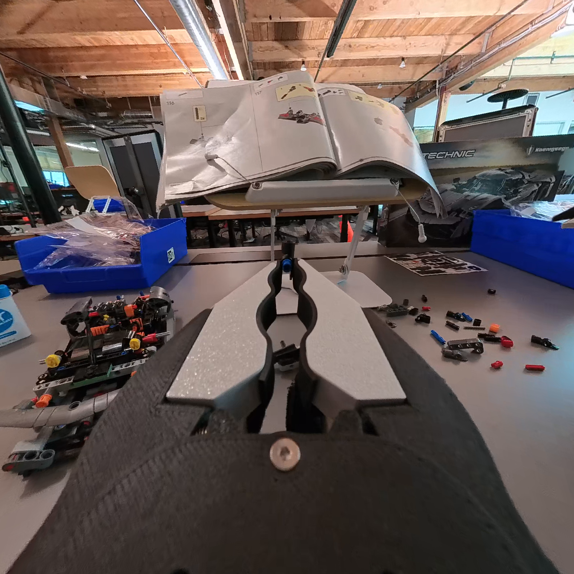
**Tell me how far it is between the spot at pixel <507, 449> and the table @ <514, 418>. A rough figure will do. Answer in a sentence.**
The spot at pixel <507, 449> and the table @ <514, 418> sit about 3 centimeters from each other.

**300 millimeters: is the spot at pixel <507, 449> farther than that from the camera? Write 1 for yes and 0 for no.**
0

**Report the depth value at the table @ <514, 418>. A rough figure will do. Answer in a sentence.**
The table @ <514, 418> sits 19 centimeters from the camera.

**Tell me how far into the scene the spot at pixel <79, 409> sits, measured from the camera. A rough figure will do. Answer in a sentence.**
In this image, the depth of the spot at pixel <79, 409> is roughly 17 centimeters.

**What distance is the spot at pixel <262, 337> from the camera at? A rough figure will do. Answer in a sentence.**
The z-distance from the camera to the spot at pixel <262, 337> is 8 centimeters.

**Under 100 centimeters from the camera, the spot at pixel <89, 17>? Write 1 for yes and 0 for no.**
0

